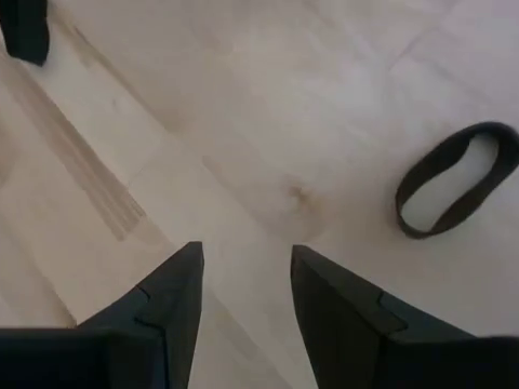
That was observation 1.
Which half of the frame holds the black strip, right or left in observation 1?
right
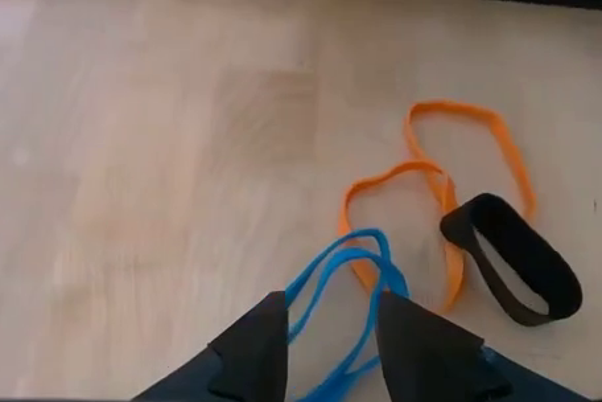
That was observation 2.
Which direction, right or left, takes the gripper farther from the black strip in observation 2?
left
